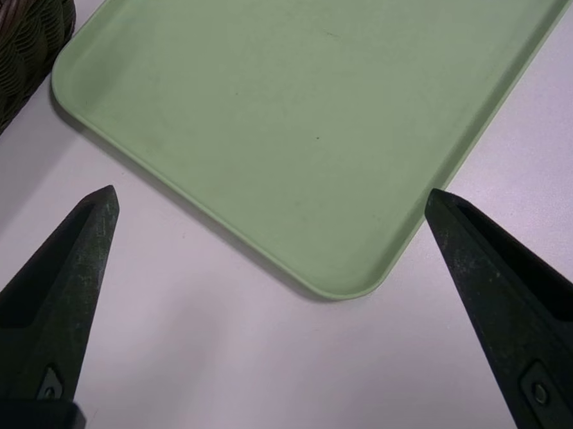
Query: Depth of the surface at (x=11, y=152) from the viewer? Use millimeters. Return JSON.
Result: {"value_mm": 275}
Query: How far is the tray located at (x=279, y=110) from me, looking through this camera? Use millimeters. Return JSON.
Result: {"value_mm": 291}
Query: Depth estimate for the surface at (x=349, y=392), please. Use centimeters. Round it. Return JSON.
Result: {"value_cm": 27}
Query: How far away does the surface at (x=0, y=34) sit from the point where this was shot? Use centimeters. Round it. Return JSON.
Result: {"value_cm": 19}
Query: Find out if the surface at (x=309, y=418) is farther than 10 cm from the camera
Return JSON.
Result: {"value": true}
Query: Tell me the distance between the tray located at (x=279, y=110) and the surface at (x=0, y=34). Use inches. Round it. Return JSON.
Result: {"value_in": 7}
